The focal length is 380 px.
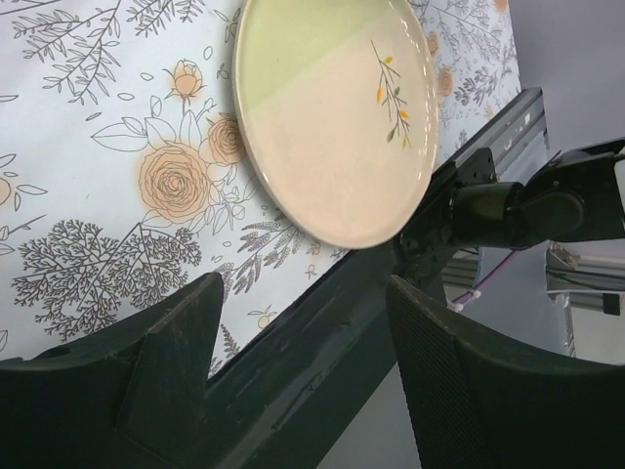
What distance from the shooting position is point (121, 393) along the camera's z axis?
0.234 feet

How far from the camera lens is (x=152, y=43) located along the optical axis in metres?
0.192

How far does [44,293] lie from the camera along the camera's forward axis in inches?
6.60

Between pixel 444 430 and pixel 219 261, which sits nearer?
pixel 444 430

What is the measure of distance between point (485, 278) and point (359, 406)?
235mm

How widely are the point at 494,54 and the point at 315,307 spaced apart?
1.256 feet

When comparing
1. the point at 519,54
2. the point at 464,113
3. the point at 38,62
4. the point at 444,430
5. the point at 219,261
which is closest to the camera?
the point at 444,430

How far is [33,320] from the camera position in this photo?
0.165m

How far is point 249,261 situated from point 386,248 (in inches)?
5.46

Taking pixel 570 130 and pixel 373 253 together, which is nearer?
pixel 373 253

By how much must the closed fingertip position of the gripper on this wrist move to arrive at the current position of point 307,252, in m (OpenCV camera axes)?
(0.003, -0.008, 0.120)

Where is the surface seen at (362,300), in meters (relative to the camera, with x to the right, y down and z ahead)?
(0.047, 0.051, 0.312)

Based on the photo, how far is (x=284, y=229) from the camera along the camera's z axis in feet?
0.837

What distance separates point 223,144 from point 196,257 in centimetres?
6.7

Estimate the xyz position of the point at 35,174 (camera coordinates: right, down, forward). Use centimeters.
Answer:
(-11.6, -2.7, 16.3)

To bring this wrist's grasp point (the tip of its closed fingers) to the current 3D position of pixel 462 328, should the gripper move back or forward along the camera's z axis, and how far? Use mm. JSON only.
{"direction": "back", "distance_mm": 58}

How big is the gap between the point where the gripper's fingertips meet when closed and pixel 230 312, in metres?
0.097

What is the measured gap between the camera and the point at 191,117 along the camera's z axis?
0.683 feet

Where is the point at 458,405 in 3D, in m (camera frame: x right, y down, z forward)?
(0.031, 0.034, 0.076)

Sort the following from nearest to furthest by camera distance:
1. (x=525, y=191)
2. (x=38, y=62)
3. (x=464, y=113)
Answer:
(x=38, y=62)
(x=525, y=191)
(x=464, y=113)

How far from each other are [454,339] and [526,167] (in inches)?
21.17

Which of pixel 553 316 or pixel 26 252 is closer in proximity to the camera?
pixel 26 252

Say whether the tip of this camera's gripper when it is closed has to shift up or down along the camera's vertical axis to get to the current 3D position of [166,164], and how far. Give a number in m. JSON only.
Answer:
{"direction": "up", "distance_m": 0.057}

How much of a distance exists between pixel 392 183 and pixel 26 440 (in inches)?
11.69

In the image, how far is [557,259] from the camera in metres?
0.611

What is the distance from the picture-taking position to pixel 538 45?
50.4 cm

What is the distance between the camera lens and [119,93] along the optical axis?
7.21 inches
